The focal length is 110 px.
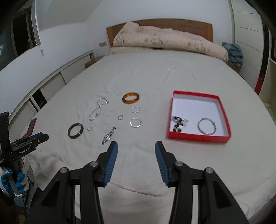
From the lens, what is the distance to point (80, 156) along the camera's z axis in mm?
292

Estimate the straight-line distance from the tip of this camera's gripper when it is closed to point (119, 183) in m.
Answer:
0.17

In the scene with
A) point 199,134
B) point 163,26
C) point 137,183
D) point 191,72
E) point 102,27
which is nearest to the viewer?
point 137,183

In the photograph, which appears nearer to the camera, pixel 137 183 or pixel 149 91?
pixel 137 183

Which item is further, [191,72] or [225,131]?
[191,72]

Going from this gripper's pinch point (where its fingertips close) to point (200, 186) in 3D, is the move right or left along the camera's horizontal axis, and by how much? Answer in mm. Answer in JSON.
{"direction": "right", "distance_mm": 50}

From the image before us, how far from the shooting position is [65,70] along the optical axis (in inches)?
50.59

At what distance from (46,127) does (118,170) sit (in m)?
0.50

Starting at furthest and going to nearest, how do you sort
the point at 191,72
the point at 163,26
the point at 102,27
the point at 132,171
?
the point at 102,27, the point at 163,26, the point at 191,72, the point at 132,171

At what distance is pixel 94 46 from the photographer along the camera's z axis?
172.7cm

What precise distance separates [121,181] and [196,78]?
64.2 centimetres

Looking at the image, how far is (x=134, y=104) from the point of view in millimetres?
430

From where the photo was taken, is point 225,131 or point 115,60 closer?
point 225,131

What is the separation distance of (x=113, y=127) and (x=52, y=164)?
0.28 m

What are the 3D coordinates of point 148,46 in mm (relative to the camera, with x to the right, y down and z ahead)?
(155, -926, 1183)

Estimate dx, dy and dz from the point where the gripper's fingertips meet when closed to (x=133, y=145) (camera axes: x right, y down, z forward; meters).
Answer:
(-0.008, 0.049, 0.171)

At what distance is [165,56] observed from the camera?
0.92 meters

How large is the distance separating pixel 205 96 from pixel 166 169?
0.40 meters

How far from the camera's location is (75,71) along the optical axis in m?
1.51

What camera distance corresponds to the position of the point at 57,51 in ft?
3.30

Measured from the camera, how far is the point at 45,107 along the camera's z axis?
60.3 cm

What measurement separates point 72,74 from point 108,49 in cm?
86.4

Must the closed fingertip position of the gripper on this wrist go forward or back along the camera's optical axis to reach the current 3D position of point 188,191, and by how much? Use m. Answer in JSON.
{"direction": "back", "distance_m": 0.082}

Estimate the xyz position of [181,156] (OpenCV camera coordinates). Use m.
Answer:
(0.120, 0.107, 0.250)

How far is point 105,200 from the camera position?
0.19m

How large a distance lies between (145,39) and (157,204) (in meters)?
1.53

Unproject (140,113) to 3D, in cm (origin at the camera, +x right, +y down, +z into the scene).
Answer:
(1.4, -1.1, 39.1)
